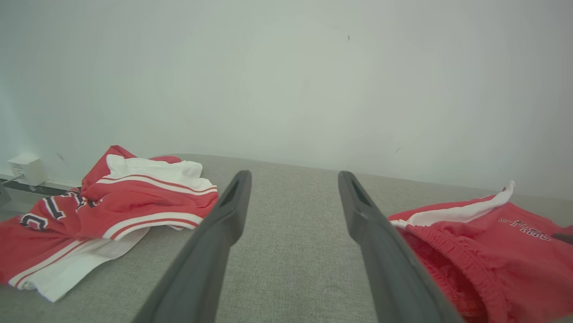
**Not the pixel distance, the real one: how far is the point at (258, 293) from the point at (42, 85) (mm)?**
~855 millimetres

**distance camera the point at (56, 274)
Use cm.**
18.3 centimetres.

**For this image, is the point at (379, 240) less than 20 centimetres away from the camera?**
Yes

